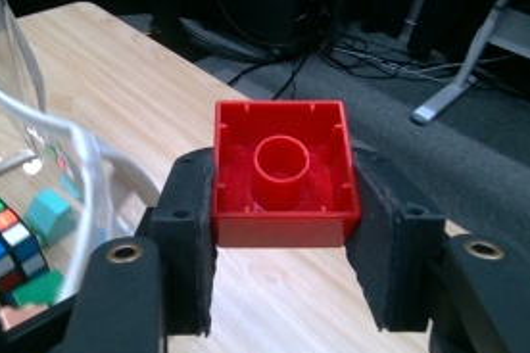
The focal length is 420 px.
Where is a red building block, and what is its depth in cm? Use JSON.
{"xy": [283, 194], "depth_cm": 9.0}
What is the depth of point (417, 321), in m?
0.076
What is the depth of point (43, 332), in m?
0.063
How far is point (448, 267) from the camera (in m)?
0.066
